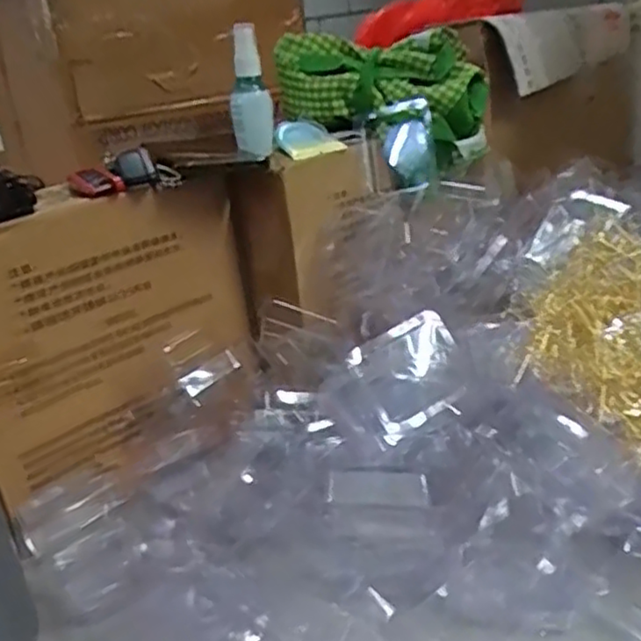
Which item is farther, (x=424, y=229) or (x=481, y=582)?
(x=424, y=229)

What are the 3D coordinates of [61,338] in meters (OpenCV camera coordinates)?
(-0.219, 0.015, 0.579)

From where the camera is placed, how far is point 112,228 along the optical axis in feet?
1.930

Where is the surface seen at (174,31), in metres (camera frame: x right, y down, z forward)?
(-0.183, -0.362, 0.858)

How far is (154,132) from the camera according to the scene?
2.739 ft

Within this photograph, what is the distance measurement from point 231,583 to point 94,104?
69.3 centimetres

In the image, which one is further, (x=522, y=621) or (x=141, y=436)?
(x=141, y=436)

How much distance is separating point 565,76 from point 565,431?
0.523m

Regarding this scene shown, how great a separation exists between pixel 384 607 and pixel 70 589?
9.56 inches

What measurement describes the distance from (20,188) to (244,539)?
32.5cm

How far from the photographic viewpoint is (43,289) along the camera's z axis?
21.96 inches

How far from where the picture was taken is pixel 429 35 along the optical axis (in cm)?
70.7

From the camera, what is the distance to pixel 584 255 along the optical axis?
1.642 feet

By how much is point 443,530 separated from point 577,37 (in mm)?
650

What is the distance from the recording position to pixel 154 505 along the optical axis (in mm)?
576

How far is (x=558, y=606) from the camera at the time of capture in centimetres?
46.1

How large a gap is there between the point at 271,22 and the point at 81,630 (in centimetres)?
72.1

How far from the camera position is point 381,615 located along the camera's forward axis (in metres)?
0.474

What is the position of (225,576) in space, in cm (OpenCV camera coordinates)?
(-7.1, 19.1, 51.3)

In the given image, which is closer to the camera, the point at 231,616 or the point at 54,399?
the point at 231,616

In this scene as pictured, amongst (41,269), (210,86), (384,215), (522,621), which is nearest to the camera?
(522,621)

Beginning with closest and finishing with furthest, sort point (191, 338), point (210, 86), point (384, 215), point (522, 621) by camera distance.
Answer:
point (522, 621), point (191, 338), point (384, 215), point (210, 86)

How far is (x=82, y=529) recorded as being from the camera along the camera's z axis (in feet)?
1.819
